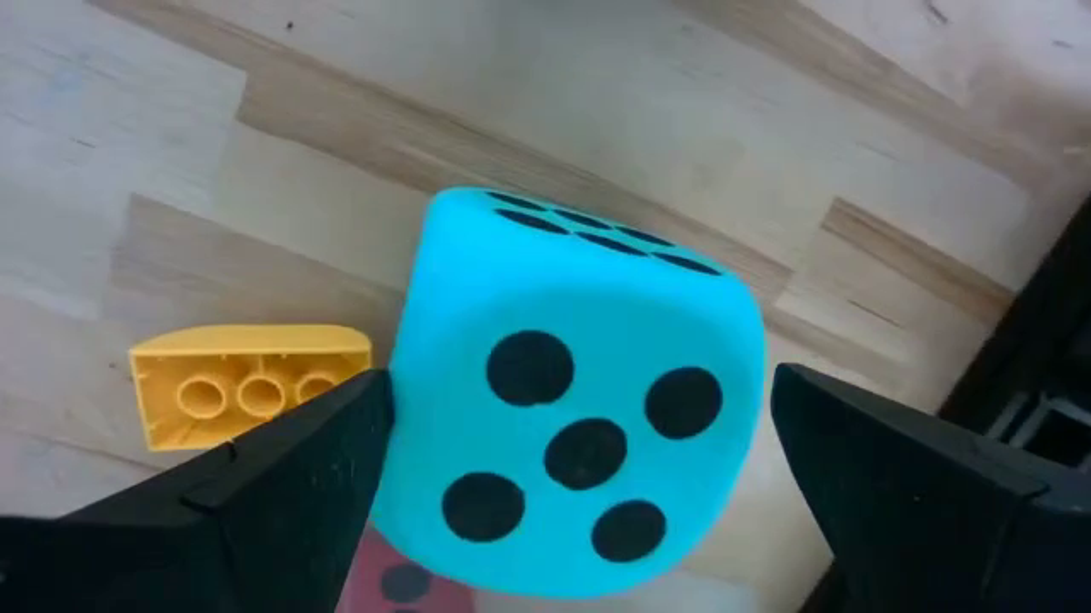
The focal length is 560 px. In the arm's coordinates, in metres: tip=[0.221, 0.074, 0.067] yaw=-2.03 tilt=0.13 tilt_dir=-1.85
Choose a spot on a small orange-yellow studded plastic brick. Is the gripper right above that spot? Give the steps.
Small orange-yellow studded plastic brick: at (222, 375)
Spot straight below the gripper: (596, 398)
Gap right in the picture ~ -0.094 m
Gap up in the picture ~ -0.017 m (measured in the arm's xy plane; from this camera angle, the point appears above the landing spot)
Picture right, in the arm's axes = (cos(yaw), sin(yaw)) = (cos(-2.03), sin(-2.03)) = (-0.443, -0.896)
Picture up, in the arm's axes = (-sin(yaw), cos(yaw)) = (0.896, -0.443)
Move = gap right * picture right + gap up * picture up = -0.094 * (-0.443, -0.896) + (-0.017) * (0.896, -0.443) = (0.026, 0.092) m
Goal = tip + move = (0.221, 0.074) + (0.026, 0.092) = (0.247, 0.166) m
Distance to move = sqrt(0.026**2 + 0.092**2) = 0.096 m
Lined up (within 0.02 m)? 0.096 >= 0.02, so no
